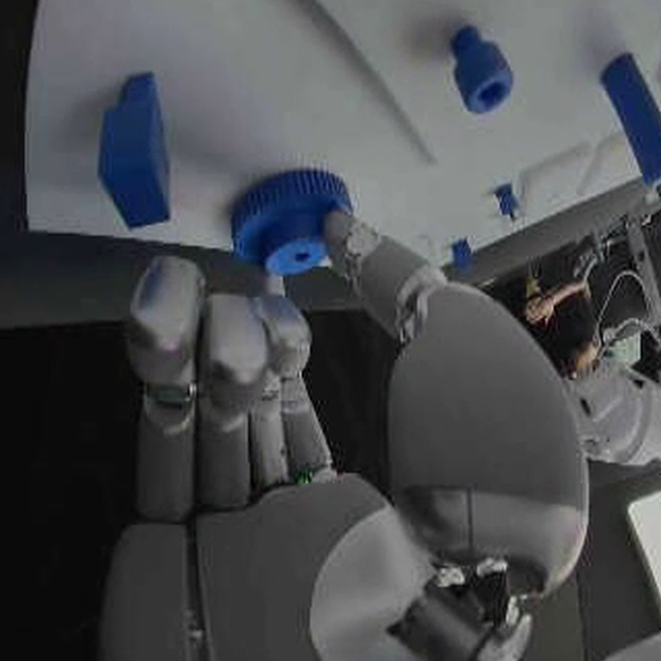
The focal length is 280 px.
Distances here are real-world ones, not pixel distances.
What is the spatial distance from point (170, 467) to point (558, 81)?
170 mm

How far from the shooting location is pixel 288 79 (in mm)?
65

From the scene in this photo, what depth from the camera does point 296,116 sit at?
0.079m

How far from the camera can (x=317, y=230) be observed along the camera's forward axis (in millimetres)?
118

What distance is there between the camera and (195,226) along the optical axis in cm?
11.7

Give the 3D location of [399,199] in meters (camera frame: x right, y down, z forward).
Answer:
(0.041, -0.062, 0.154)

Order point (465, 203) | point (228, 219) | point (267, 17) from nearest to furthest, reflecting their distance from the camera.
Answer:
1. point (267, 17)
2. point (228, 219)
3. point (465, 203)

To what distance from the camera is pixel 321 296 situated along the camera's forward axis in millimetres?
336

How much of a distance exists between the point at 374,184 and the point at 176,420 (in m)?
0.119

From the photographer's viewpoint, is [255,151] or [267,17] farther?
[255,151]

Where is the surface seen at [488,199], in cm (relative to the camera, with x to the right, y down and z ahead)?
(12.1, -8.0, 18.3)

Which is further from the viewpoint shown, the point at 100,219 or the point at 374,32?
the point at 100,219

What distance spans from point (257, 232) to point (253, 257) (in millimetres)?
14

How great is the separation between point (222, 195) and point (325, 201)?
0.044 m

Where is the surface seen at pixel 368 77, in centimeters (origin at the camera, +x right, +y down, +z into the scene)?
(1.1, -6.1, 7.0)

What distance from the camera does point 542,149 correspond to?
12.4 cm

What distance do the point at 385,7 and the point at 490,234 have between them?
28.8 centimetres

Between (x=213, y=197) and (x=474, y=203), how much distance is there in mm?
180

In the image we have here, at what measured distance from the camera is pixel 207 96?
0.202 ft

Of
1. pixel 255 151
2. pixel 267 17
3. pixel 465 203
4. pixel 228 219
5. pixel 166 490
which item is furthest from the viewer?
pixel 465 203

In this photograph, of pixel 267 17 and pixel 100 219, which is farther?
pixel 100 219

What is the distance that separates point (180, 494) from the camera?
0.070 meters

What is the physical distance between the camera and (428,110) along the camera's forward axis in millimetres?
77
